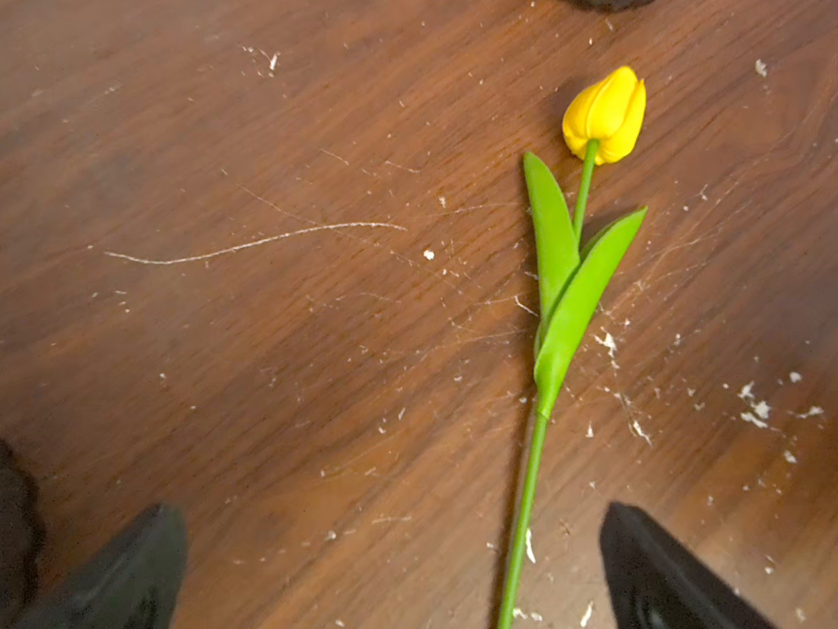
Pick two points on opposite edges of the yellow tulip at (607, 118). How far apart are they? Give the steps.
Actual size ≈ 3.7 cm
Edge pixels: (588, 87), (629, 152)
Size in pixels = √((629 − 588)² + (152 − 87)²) = 77 px
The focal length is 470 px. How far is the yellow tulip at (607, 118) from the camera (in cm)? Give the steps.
Distance = focal length × actual size ÷ size in pixels = 470 × 3.7 ÷ 77 = 22.6 cm
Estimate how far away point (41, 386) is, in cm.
20.1
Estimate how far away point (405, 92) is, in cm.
25.8
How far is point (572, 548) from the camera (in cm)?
19.0
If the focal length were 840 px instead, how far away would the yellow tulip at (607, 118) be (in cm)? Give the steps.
Distance = focal length × actual size ÷ size in pixels = 840 × 3.7 ÷ 77 = 40.4 cm
